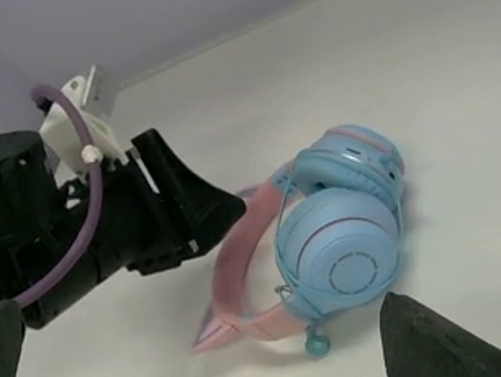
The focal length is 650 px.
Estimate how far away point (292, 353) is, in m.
0.494
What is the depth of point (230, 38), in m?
0.797
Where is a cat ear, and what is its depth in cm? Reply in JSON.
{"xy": [216, 333], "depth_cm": 52.9}
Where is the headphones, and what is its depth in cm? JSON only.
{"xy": [338, 243], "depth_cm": 42.1}
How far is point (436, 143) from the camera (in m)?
0.504
